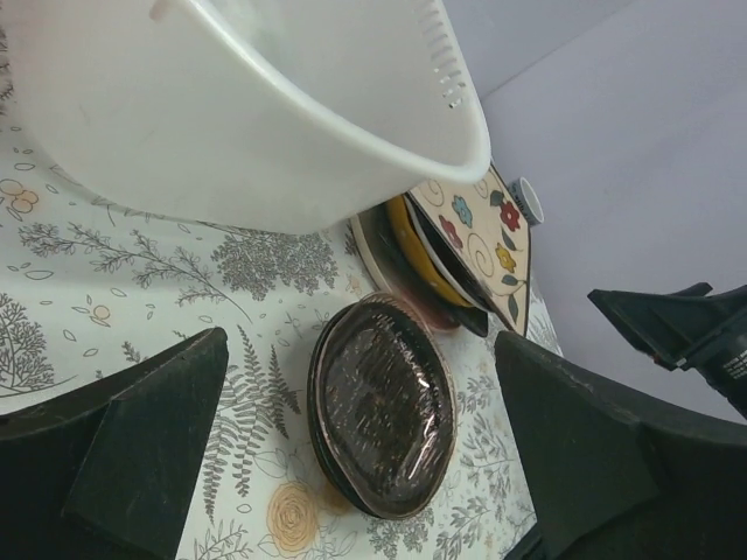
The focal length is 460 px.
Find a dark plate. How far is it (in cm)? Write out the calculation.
Location: (379, 384)
Opposite edges: (382, 294), (382, 517)
Apparent size = 517 - 294 = 223 px
Actual size ≈ 14.9 cm
Depth = focal length * actual size / apparent size = 460 * 14.9 / 223 = 30.7 cm
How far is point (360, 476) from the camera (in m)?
0.279
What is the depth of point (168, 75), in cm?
16.3
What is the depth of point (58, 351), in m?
0.208
